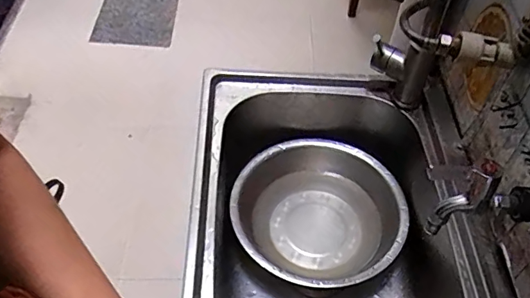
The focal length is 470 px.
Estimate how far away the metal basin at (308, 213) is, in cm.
78.1
